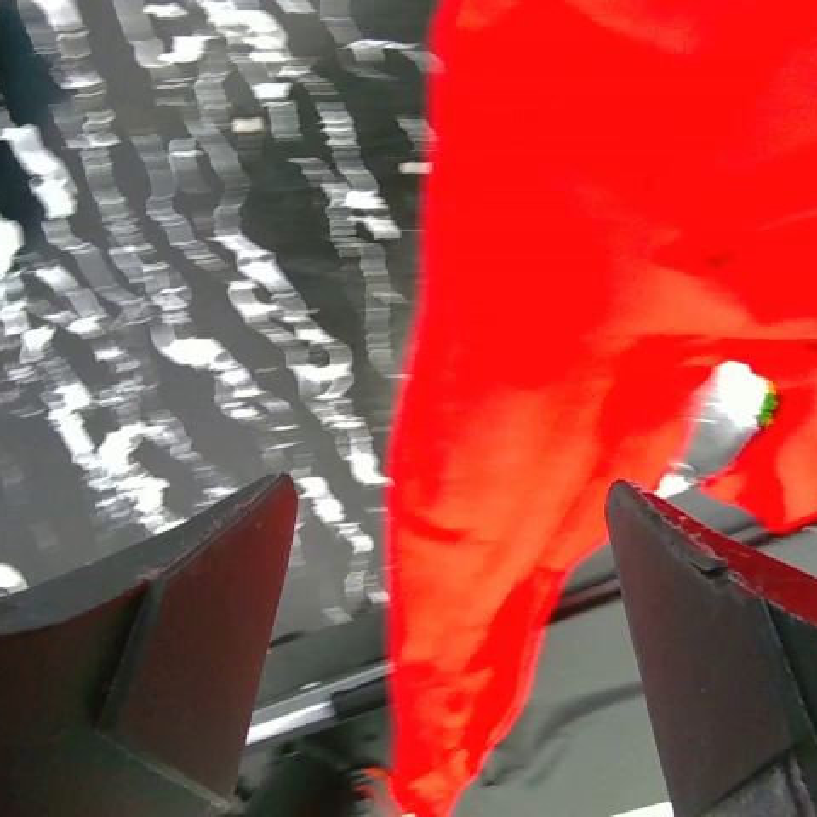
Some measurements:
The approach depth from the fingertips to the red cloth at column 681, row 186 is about 7.2 inches.
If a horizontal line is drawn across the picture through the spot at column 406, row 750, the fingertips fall above it.
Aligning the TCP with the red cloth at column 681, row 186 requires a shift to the right.
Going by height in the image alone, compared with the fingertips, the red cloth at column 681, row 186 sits higher.
